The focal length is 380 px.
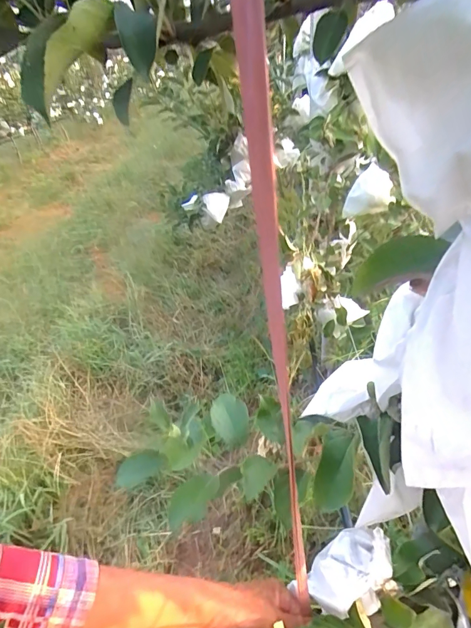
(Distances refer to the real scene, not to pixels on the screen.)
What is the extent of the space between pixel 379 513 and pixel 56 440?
1169 millimetres

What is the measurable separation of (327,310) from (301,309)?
0.068 m

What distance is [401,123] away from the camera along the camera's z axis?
0.214 meters

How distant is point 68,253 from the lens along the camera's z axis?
2591 millimetres

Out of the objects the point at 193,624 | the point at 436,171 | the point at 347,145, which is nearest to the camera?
the point at 436,171

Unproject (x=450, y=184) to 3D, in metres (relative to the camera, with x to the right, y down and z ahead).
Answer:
(0.110, -0.066, 0.193)

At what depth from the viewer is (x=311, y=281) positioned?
0.972 m

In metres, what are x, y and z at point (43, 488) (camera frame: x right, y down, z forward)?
(-0.562, 0.511, 1.106)

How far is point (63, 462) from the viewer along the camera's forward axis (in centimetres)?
124.7

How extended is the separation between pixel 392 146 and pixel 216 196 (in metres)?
1.535

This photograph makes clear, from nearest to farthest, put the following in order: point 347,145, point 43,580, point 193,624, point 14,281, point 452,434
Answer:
point 452,434, point 43,580, point 193,624, point 347,145, point 14,281

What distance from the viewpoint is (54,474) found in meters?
1.131

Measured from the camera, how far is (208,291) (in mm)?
2135

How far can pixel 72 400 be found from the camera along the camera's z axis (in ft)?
4.793

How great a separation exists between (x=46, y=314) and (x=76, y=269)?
0.513 meters

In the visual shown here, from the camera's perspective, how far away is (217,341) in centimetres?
175.7

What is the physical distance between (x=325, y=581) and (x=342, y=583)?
0.062ft

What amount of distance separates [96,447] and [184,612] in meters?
1.061

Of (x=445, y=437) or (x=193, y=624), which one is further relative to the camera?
(x=193, y=624)

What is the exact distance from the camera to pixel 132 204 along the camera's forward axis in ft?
9.015

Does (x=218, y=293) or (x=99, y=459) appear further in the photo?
(x=218, y=293)

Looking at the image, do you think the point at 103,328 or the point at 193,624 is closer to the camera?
the point at 193,624

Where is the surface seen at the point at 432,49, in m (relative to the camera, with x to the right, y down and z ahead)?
(0.095, -0.127, 0.182)
